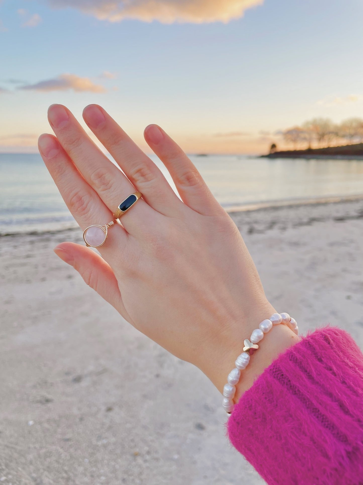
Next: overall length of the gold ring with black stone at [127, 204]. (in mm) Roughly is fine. Around 22 mm
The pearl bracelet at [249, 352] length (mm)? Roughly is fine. Around 56 mm
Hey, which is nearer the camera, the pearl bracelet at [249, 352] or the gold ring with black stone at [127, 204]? The pearl bracelet
